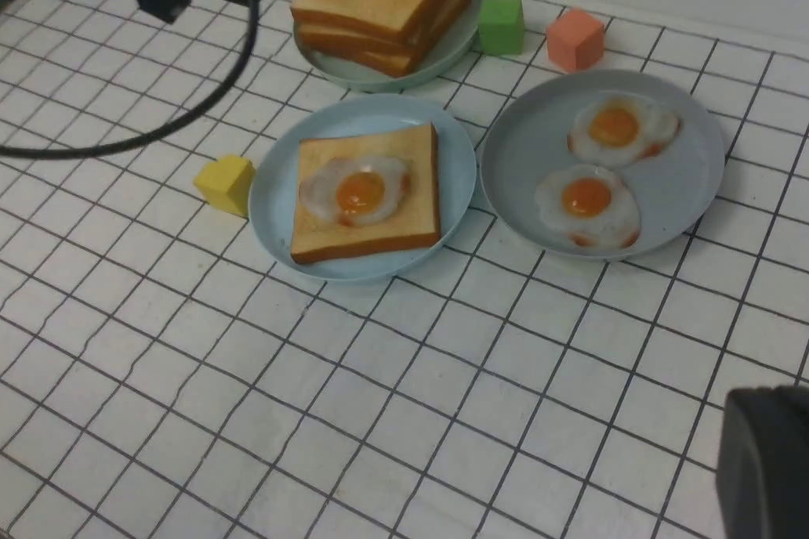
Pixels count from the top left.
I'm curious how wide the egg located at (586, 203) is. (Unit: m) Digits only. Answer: 0.075
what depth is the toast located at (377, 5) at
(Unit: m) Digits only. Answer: 0.645
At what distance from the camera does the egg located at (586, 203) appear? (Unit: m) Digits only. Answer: 0.542
